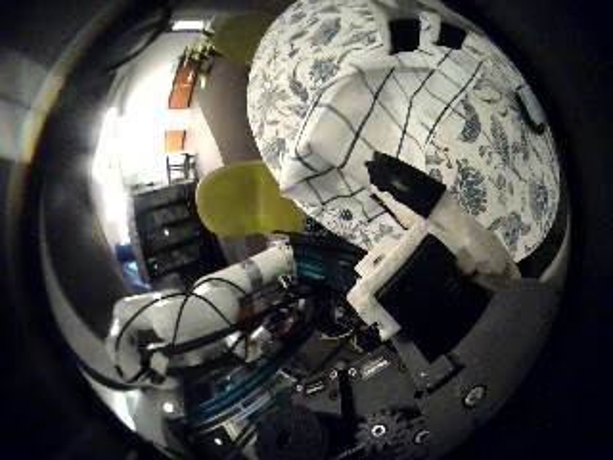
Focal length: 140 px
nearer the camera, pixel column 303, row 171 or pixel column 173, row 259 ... Pixel column 303, row 171
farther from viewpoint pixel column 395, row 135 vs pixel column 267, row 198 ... Pixel column 267, row 198
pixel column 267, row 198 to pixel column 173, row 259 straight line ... 329.6 cm
